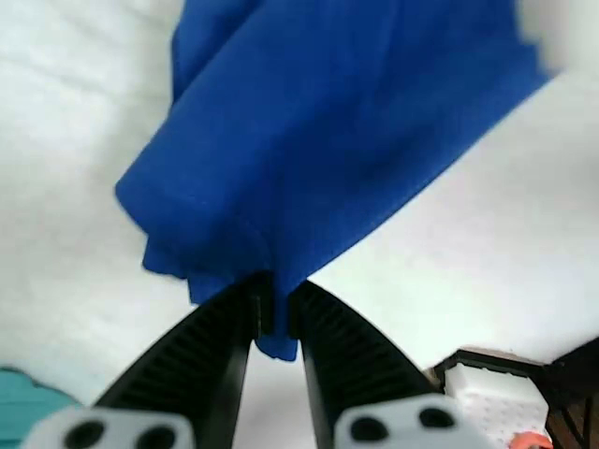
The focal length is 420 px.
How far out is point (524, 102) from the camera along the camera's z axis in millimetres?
158

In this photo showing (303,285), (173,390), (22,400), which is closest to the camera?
(173,390)

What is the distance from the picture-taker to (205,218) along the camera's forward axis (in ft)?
0.510

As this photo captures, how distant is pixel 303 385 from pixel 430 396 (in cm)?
16.2

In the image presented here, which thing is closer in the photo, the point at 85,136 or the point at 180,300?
the point at 85,136

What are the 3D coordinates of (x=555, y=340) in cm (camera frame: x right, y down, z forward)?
(13.6, 6.1, 22.5)

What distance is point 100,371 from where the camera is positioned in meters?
0.217

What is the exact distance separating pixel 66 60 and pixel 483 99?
141 mm

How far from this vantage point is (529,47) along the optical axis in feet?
0.472

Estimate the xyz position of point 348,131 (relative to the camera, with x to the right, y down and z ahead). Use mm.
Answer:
(17, -32, 147)

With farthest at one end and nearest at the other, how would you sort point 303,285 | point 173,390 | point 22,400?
point 22,400 → point 303,285 → point 173,390

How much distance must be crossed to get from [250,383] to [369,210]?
0.129m

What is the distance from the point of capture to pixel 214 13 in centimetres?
12.6

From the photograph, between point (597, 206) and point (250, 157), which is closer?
point (250, 157)

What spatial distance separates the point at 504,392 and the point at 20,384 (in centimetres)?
24.5

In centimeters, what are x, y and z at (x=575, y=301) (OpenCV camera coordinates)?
(13.8, 3.9, 21.1)

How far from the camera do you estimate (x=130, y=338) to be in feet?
0.679

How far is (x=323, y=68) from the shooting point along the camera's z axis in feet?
0.442

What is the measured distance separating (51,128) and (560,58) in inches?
7.27

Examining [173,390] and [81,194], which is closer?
[173,390]

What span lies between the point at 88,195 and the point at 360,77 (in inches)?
4.47

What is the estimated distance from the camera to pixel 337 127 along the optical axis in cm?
14.6

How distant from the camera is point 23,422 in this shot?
0.194 m
